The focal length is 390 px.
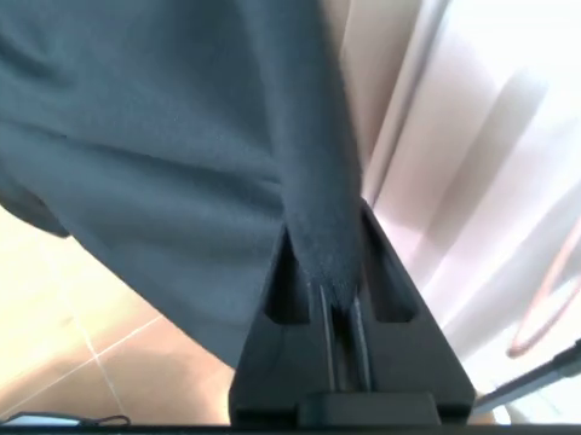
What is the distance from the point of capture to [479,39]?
62.3 cm

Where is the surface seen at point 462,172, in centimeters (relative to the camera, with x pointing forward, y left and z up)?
(82.5, -36.9, 9.7)

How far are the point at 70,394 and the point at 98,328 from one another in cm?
19.1

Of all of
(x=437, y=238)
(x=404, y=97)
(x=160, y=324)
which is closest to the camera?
(x=404, y=97)

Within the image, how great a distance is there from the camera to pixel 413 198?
3.104ft

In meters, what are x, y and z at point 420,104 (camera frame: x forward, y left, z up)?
(0.738, -0.249, 0.216)

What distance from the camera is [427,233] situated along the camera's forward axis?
1.02 m

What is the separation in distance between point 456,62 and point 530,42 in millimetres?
110

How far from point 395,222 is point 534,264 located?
34.7 centimetres

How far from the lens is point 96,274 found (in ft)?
4.18

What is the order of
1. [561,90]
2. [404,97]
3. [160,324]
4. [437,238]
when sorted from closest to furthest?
[561,90] → [404,97] → [437,238] → [160,324]

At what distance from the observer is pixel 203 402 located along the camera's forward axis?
1.07 meters

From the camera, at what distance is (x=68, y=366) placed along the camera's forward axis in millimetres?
1091

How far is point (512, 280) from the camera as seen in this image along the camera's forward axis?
84.1 cm

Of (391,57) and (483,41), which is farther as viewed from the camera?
(391,57)

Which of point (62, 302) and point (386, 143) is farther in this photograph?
point (62, 302)

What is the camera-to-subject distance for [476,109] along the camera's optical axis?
72.0 cm

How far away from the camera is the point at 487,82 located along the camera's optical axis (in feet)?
2.22

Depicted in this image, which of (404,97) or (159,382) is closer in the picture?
(404,97)

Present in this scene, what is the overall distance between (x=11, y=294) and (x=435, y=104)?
1.30 metres

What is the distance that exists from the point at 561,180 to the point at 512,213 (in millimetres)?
115

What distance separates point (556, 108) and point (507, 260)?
39.0 cm

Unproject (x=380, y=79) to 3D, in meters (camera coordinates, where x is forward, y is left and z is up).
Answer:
(0.875, -0.204, 0.313)
